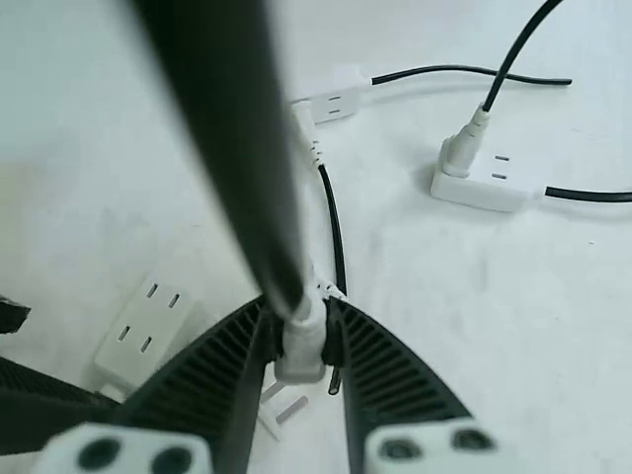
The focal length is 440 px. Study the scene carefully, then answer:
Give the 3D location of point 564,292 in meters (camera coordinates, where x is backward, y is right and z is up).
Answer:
(-0.215, 0.114, -0.027)

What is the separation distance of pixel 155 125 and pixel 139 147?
18 mm

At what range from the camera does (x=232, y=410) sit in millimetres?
84

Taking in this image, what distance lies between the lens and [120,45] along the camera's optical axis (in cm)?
30.5

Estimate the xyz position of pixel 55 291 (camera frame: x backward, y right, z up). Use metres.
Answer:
(-0.224, -0.135, -0.027)

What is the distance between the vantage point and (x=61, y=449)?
0.067 metres

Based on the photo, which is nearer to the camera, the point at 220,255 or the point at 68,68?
the point at 220,255

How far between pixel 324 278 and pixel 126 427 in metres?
0.148

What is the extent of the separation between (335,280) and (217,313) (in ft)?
0.194

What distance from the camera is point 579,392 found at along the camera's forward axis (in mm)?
194

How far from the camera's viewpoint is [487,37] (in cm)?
29.7

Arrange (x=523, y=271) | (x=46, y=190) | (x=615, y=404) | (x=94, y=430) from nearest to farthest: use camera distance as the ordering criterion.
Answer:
(x=94, y=430) < (x=615, y=404) < (x=523, y=271) < (x=46, y=190)

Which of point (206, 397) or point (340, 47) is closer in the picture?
point (206, 397)

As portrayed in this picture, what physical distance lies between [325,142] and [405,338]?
4.80 inches

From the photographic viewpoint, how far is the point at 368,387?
3.60 inches

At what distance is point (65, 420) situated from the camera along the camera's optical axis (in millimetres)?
131

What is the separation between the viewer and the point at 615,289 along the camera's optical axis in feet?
0.705

